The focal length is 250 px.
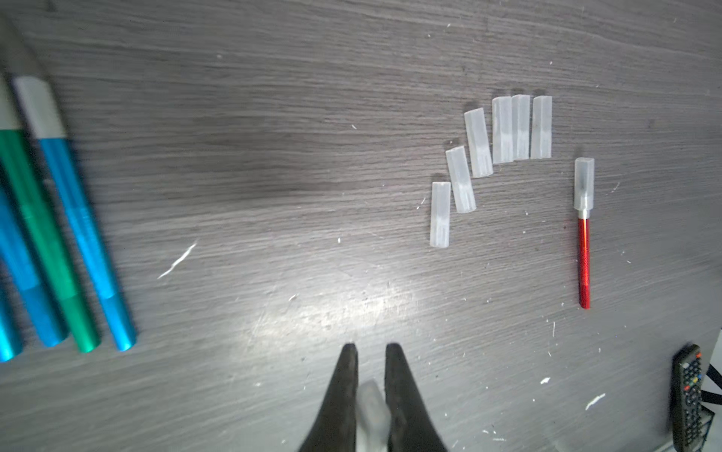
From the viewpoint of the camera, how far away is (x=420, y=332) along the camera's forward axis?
0.619 feet

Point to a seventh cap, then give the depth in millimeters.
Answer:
(371,405), 74 millimeters

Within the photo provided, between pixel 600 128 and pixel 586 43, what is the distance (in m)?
0.06

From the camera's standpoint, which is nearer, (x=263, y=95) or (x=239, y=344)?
(x=263, y=95)

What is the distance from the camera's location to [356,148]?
0.14 m

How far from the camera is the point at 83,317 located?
0.382ft

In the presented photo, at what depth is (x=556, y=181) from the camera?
204 millimetres

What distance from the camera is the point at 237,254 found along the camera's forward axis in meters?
0.14

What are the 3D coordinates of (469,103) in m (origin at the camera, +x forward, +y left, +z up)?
(0.163, -0.066, 0.069)

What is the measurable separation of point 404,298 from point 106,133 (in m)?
0.18

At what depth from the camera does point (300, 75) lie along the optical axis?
127 millimetres

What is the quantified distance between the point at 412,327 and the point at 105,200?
18.6 centimetres

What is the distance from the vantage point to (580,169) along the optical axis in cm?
20.3

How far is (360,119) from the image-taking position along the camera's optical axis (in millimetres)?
142

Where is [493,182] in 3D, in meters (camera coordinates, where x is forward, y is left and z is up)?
(0.183, -0.091, 0.024)

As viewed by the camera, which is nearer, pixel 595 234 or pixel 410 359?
pixel 410 359

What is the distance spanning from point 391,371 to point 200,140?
0.12 m
